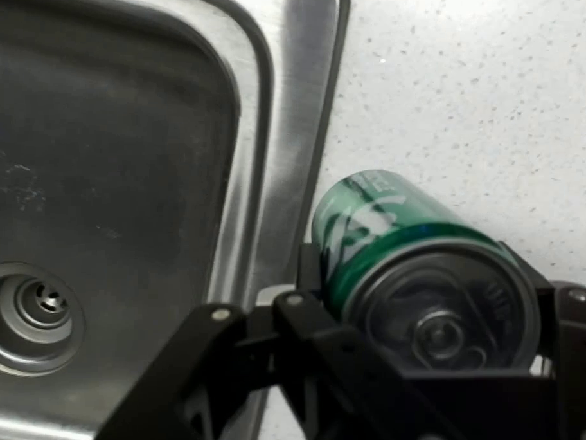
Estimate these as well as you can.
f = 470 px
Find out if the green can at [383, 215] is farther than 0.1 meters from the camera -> Yes
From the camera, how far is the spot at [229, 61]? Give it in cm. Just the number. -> 26.4
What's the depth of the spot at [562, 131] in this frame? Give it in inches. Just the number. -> 10.9
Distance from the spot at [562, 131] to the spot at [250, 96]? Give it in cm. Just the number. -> 18.6
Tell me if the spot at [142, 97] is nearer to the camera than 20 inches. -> Yes
